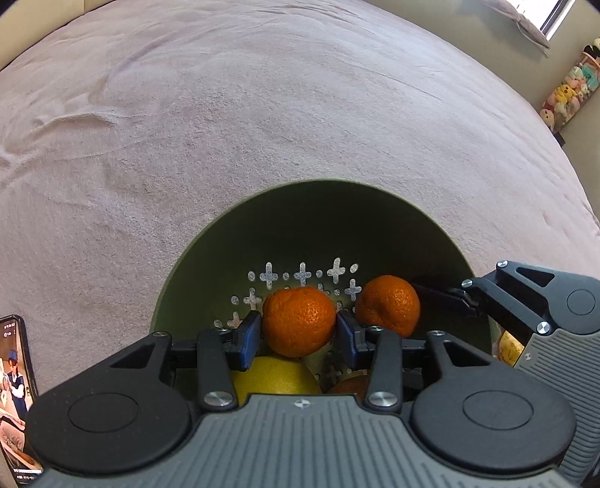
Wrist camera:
From where the camera stands, is the point at (303, 273) or the point at (204, 33) closer?
a) the point at (204, 33) b) the point at (303, 273)
b
Give me the depth of the point at (292, 430).
a) 2.4 cm b) 5.0 cm c) 21.6 cm d) 10.4 cm
b
Which is farther from the spot the photo was taken from, the point at (189, 170) or the point at (425, 287)?
a) the point at (425, 287) b) the point at (189, 170)
b
the camera and the point at (290, 137) more than 40 cm apart?
a) No b) Yes
a
Is it more than 32 cm from the camera to the point at (284, 321)?
a) Yes b) No
b
